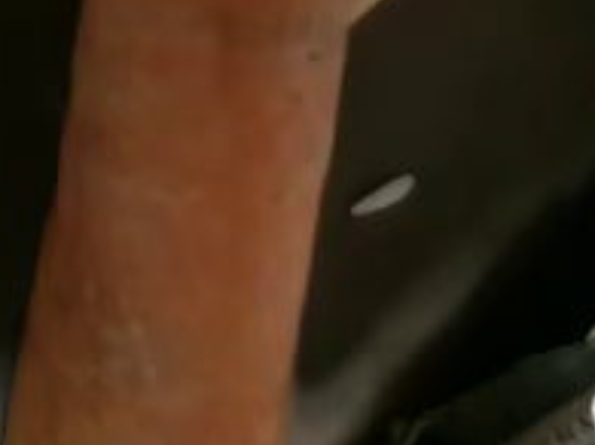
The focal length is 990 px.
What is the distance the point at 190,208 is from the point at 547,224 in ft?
0.18

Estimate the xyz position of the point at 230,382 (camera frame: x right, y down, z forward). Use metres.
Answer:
(-0.005, 0.012, 0.076)

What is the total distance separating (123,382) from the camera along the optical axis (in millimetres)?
75

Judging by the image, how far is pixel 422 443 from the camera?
116mm

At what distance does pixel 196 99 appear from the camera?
2.78 inches

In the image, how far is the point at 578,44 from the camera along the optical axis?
0.10 metres

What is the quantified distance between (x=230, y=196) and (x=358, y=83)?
28mm

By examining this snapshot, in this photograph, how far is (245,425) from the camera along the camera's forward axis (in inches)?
3.09

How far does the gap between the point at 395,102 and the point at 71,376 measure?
4.2 cm

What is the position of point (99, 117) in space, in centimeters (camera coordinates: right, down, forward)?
(-1.5, -0.8, 7.2)

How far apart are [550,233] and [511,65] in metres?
0.02

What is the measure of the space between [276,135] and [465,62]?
34mm

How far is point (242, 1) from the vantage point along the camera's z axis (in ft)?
0.23

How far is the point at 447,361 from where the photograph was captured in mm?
119

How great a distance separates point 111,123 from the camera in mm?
72

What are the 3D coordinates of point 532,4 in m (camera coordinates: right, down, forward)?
(0.021, -0.021, 0.101)

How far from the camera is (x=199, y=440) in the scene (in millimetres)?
76
